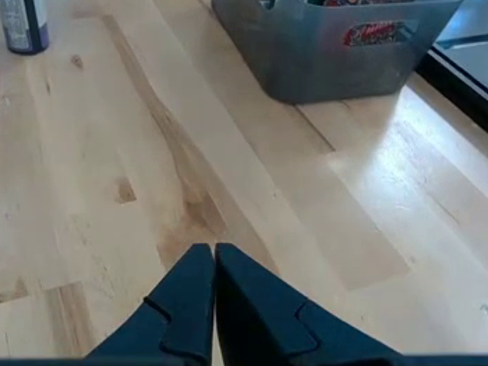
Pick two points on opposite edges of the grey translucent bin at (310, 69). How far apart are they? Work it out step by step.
Physical size ~ 17.8 cm
Edge pixels: (222, 22), (446, 22)
Apparent size = 446 - 222 = 224 px
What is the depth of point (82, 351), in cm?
21.2
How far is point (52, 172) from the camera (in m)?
0.28
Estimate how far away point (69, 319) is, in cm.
22.2
